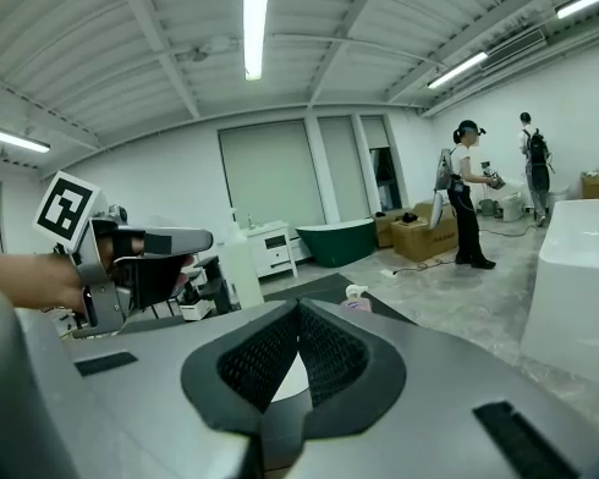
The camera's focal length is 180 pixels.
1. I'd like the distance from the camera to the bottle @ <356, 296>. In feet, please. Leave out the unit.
1.4
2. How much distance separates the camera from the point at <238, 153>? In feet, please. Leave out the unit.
9.3
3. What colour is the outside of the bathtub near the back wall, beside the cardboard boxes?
The outside of the bathtub is dark green.
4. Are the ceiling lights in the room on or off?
On
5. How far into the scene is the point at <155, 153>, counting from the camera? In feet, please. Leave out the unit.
7.9
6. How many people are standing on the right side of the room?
Two people
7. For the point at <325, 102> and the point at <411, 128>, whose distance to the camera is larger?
point at <411, 128>
